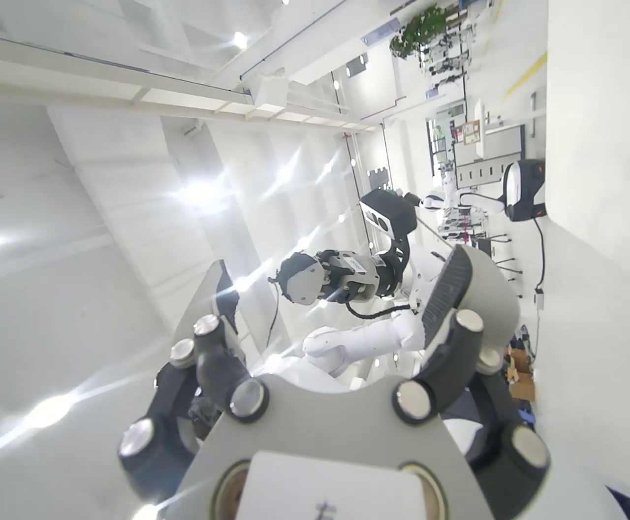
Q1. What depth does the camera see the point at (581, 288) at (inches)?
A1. 64.3 inches

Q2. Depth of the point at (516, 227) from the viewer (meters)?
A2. 3.234 meters

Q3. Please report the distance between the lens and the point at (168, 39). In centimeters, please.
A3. 286.9 centimeters

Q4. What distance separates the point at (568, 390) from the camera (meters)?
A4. 2.028 meters

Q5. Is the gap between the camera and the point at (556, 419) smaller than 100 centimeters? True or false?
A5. False

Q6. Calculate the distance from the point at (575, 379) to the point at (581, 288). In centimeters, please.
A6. 89.4 centimeters

